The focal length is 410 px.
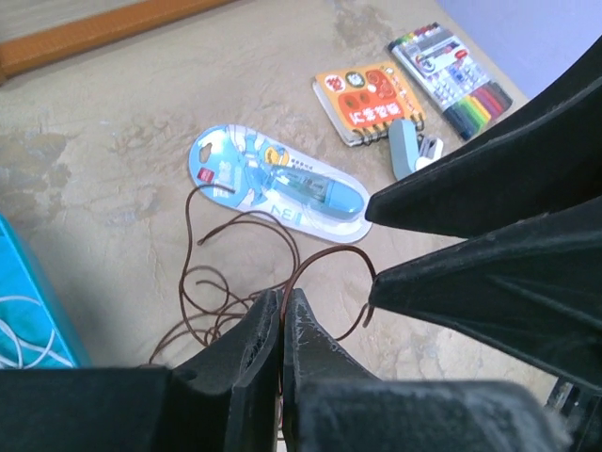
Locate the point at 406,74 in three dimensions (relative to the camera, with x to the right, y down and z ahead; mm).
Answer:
(122, -174, 463)

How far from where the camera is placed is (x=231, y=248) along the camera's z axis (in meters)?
0.321

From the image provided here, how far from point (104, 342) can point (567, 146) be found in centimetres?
27.9

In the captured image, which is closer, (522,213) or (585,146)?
(585,146)

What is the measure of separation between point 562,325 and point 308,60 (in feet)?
1.208

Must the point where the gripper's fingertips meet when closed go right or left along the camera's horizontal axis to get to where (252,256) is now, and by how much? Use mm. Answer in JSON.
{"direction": "left", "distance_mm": 33}

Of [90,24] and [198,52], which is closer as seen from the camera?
[90,24]

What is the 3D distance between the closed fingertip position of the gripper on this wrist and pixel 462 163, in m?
0.081

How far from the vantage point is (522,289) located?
116 millimetres

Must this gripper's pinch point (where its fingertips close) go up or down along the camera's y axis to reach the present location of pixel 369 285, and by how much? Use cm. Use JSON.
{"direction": "down", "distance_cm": 2.5}

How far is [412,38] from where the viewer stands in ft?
1.568

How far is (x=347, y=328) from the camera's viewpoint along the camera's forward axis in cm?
32.7

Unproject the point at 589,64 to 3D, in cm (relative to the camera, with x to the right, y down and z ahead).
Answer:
(9.5, -5.3, 13.1)

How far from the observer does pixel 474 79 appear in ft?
1.586

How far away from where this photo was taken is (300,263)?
0.335 m

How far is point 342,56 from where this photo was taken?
1.444 feet

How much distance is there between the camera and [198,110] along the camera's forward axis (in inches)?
14.06

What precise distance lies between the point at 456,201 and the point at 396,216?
2.4 centimetres

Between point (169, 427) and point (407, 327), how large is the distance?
1.100 ft

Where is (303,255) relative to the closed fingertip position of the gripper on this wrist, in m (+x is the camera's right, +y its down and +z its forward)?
(0.008, -0.002, 0.191)

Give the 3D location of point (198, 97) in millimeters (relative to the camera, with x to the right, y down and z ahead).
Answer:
(-91, -114, 362)

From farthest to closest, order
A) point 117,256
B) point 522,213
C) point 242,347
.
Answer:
point 117,256 → point 522,213 → point 242,347

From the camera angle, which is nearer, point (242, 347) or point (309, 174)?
point (242, 347)

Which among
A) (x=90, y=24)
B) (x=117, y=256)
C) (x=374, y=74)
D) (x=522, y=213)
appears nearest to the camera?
(x=522, y=213)

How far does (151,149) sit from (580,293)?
30.6cm

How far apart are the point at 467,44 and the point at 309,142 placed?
11.58 inches

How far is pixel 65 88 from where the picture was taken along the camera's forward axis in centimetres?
32.5
